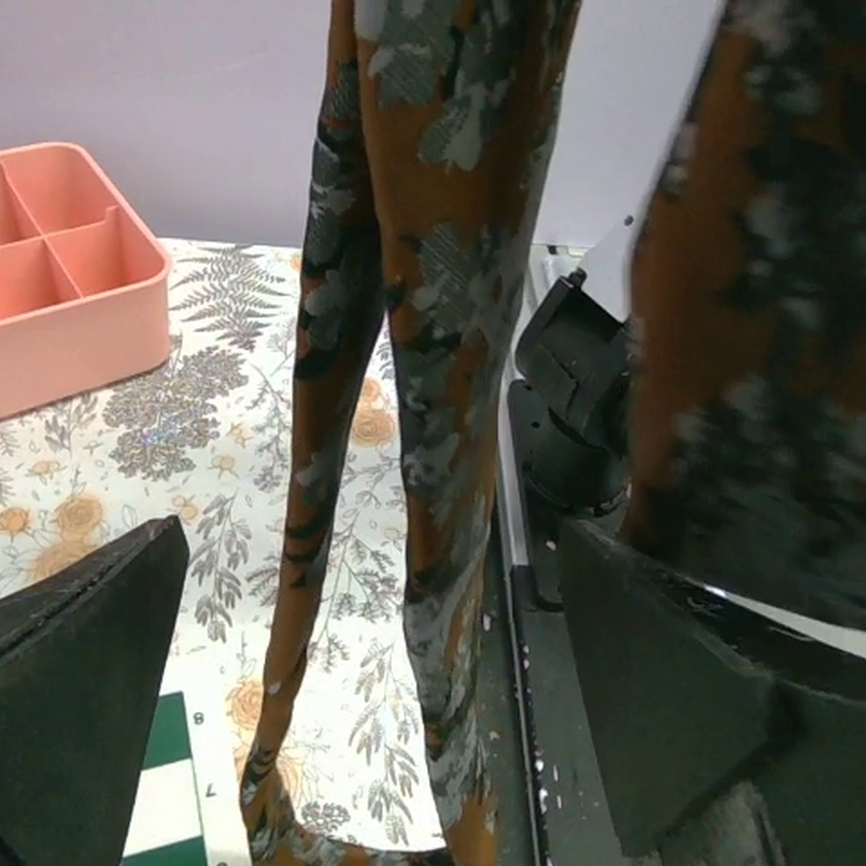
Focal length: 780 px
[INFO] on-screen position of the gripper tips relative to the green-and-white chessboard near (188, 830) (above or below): Above.
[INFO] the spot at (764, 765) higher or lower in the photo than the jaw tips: Lower.
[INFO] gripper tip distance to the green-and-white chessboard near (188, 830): 277 millimetres.
